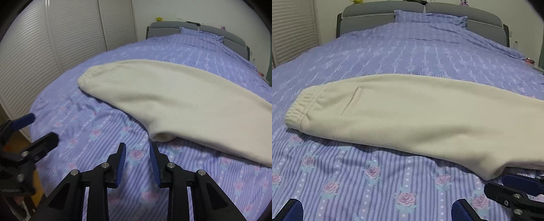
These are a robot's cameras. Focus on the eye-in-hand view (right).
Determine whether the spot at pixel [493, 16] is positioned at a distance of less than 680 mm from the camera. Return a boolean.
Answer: False
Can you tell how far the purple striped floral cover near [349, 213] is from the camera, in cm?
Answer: 17.3 cm
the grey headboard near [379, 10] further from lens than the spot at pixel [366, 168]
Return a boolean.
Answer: True
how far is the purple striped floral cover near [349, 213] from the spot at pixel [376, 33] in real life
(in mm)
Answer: 1434 mm
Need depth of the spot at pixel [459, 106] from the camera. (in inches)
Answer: 13.3 in
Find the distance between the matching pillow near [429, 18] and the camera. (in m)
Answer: 1.577 m
